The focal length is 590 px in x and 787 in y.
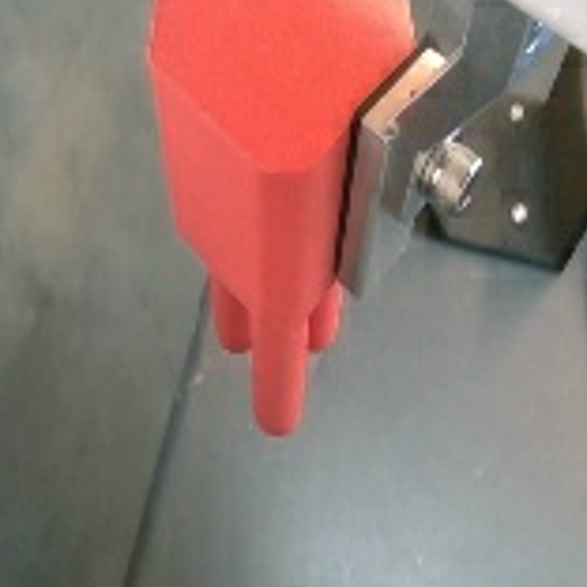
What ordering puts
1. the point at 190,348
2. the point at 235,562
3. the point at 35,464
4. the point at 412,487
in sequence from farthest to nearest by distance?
1. the point at 190,348
2. the point at 412,487
3. the point at 235,562
4. the point at 35,464

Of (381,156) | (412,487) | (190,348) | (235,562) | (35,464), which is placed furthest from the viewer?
(190,348)

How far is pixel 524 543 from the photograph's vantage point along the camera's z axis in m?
0.32

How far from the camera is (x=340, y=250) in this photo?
128mm

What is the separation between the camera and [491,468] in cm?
33.7

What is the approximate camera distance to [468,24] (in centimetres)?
9.4

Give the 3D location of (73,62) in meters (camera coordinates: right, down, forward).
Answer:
(-0.123, -0.097, 0.316)

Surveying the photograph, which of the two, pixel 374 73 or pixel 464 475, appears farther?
pixel 464 475

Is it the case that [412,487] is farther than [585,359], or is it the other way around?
[585,359]

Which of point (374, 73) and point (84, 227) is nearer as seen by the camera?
point (374, 73)

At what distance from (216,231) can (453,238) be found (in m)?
0.30

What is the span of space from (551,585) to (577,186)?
0.594 ft

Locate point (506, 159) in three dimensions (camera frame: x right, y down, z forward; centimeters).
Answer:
(15.2, -7.2, 43.2)

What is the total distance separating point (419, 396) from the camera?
352 mm

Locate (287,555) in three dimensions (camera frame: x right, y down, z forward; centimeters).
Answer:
(-0.3, 10.2, 30.7)

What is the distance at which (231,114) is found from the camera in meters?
0.11

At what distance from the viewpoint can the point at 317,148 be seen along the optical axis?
0.10 meters

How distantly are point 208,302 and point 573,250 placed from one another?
0.766 feet

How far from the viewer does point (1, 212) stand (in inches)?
10.57

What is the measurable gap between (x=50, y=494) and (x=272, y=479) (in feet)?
0.38

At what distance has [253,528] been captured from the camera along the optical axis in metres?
0.31

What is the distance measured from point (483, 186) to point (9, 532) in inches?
13.24

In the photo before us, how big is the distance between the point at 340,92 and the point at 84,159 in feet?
0.78
